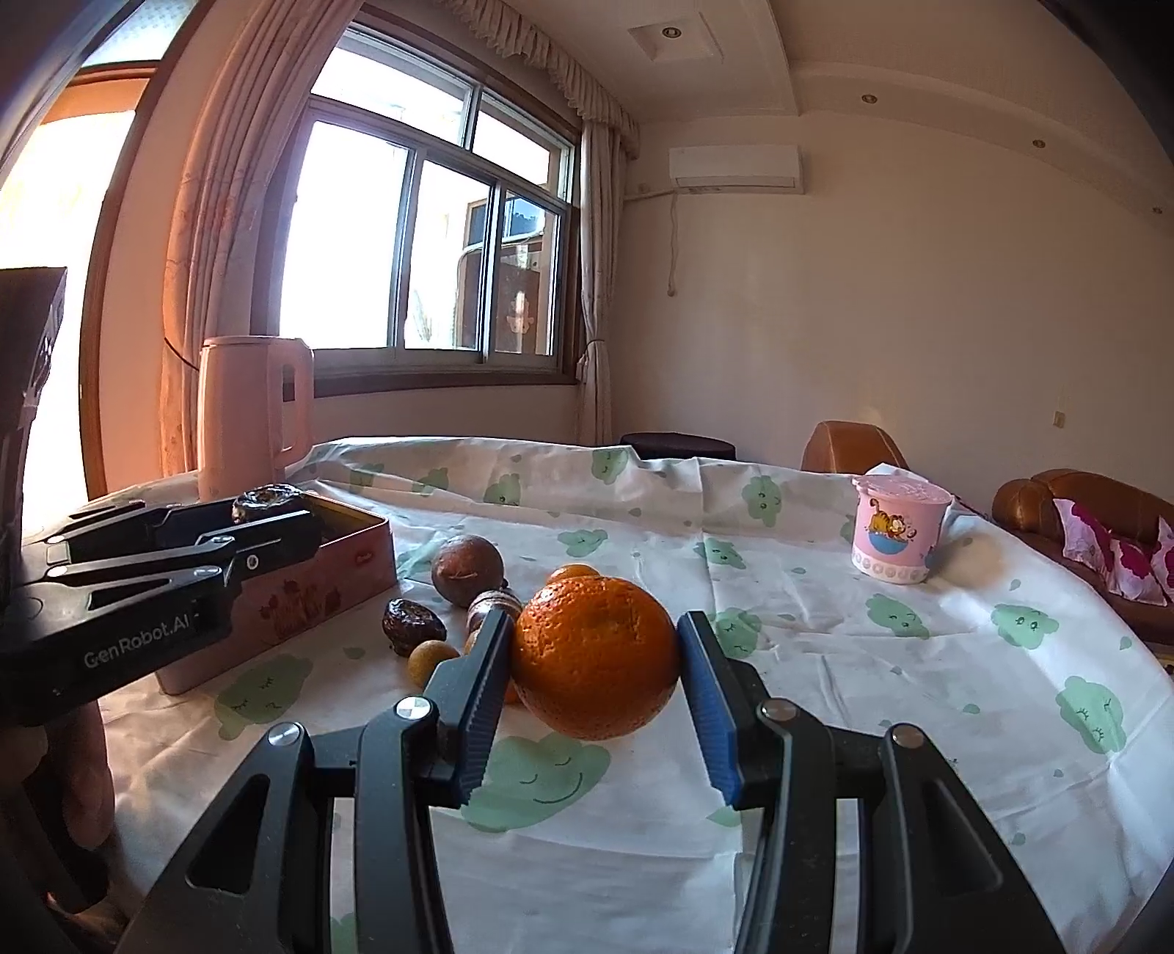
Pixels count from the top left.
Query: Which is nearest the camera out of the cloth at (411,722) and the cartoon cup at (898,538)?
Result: cloth
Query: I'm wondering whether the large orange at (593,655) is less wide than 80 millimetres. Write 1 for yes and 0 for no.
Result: 1
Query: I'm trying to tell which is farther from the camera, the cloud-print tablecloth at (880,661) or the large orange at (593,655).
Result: cloud-print tablecloth
